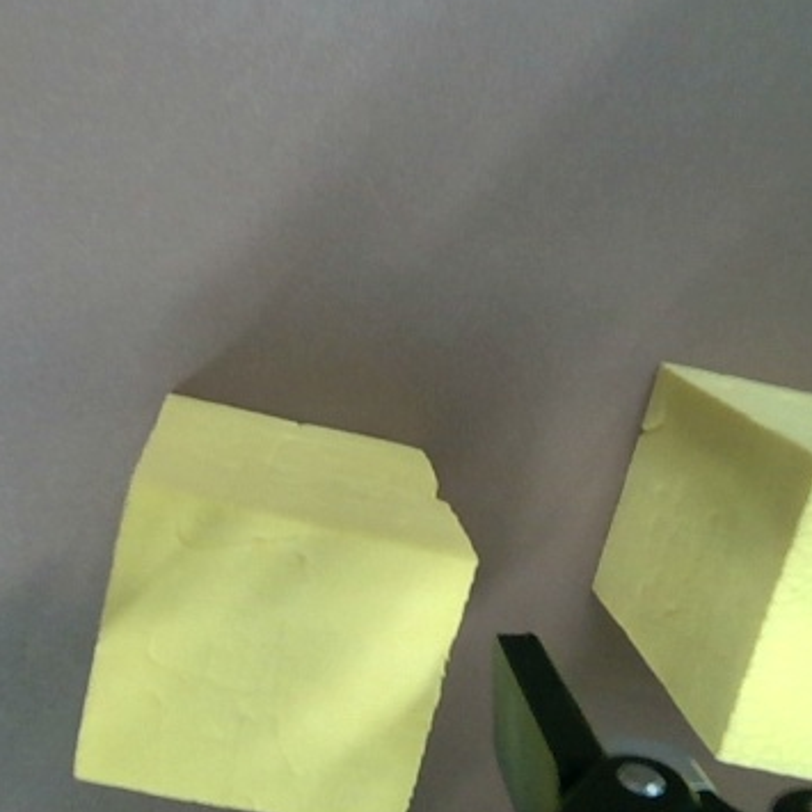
<question>Need the left-right offset of the yellow cube near (291,572) wrt the fingertips.</question>
<answer>Right: 0.010 m.</answer>
<question>Range to the yellow cube near (291,572)?</question>
<answer>0.144 m.</answer>
